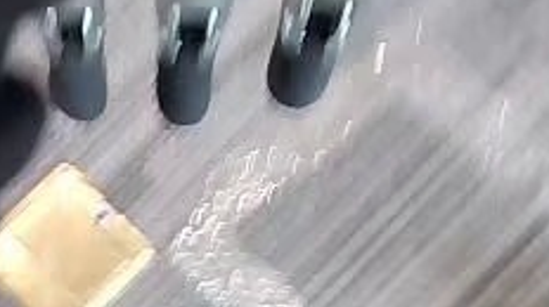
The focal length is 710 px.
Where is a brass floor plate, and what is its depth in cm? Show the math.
Location: (67, 253)
Edge pixels: (16, 205), (111, 300)
Size in the image = √((111 − 16)² + (300 − 205)²) = 134 px
True size ≈ 11.4 cm
Depth = focal length × true size ÷ size in the image = 710 × 11.4 ÷ 134 = 60.4 cm
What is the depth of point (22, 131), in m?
0.085
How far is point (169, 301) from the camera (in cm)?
60.2
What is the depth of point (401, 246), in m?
0.596
